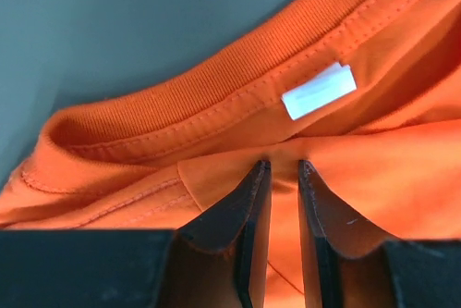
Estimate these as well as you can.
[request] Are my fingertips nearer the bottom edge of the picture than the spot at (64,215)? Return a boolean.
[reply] False.
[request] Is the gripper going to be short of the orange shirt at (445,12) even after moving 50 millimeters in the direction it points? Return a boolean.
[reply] false
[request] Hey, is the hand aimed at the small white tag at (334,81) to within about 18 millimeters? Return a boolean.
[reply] false
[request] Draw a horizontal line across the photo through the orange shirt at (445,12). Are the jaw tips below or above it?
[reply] In the photo, the jaw tips are below the orange shirt at (445,12).
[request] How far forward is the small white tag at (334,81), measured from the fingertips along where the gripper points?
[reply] 14 millimeters in the pointing direction.
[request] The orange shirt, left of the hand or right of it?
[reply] The answer is right.
